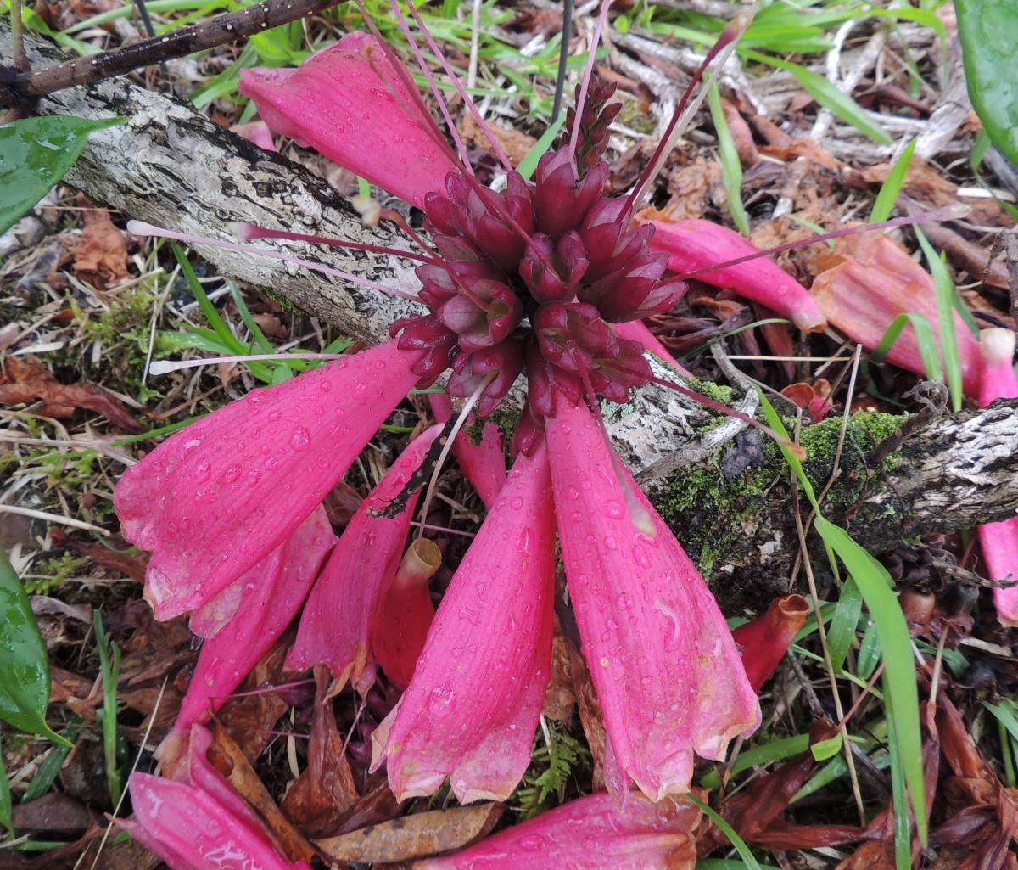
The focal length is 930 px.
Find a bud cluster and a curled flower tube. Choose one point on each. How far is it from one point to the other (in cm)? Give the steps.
Bud cluster: pixel (538, 279), depth ~ 16.8 cm
Curled flower tube: pixel (642, 620), depth ~ 15.9 cm
Gap across the image ~ 6.2 cm
Depth gap = 16.8 - 15.9 = 0.9 cm
Distance = sqrt(gap across the image**2 + depth gap**2) = sqrt(6.2**2 + 0.9**2) = 6.3 cm
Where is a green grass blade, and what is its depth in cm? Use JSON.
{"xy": [943, 319], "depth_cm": 23.3}
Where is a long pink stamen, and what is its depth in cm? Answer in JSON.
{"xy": [838, 233], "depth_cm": 17.1}
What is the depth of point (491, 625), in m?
0.16
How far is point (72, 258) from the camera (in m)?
0.28
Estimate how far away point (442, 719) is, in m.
0.16
